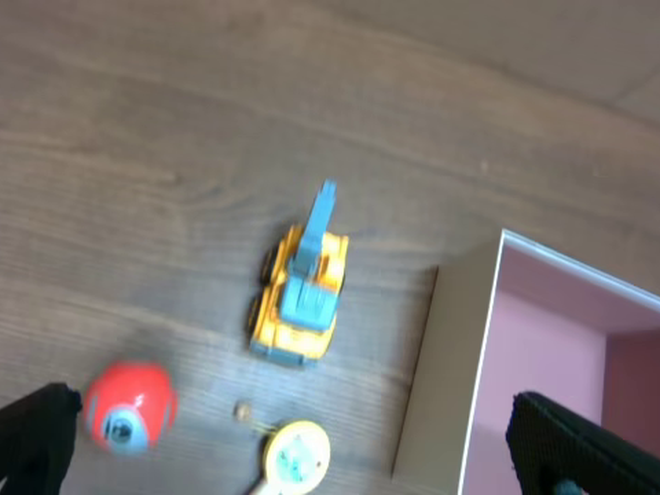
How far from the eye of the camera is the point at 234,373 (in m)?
0.341

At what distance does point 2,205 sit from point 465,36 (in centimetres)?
48.8

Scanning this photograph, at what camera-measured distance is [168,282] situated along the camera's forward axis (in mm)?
346

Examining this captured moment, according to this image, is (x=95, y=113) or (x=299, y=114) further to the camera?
(x=299, y=114)

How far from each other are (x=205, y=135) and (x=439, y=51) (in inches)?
11.62

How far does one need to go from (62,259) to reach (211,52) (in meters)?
0.240

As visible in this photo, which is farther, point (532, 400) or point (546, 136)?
point (546, 136)

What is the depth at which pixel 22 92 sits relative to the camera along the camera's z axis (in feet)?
1.172

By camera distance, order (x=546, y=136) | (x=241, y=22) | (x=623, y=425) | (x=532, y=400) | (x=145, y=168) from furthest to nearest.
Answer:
(x=546, y=136), (x=241, y=22), (x=623, y=425), (x=145, y=168), (x=532, y=400)

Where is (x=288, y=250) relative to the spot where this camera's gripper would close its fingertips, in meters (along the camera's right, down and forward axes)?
(-0.024, -0.031, 0.243)

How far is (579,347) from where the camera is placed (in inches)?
17.40

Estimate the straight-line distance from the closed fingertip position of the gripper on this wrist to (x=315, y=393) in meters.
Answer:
0.274

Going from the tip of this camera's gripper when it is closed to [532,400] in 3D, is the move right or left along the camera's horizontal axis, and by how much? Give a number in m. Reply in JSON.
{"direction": "right", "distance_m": 0.048}

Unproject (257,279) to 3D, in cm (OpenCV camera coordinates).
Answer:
(-6.1, 2.7, 37.0)

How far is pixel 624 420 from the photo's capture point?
1.316 feet

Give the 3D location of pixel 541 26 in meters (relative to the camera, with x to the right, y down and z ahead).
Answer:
(0.221, -0.233, 0.487)

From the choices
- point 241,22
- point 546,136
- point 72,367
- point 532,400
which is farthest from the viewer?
point 546,136

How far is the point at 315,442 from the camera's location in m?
0.326

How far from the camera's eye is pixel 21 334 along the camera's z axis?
302 millimetres

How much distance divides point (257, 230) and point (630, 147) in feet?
1.555

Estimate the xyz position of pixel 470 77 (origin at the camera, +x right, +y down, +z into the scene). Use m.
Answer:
(0.160, -0.194, 0.523)

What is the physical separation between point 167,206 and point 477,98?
0.363m

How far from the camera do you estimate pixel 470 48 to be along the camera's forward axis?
1.717 feet

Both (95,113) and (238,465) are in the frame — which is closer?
(238,465)

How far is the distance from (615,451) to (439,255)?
14.49 inches

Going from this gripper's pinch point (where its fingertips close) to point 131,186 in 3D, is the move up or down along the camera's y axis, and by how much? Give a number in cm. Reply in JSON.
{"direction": "up", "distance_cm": 8.5}

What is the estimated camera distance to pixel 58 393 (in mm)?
85
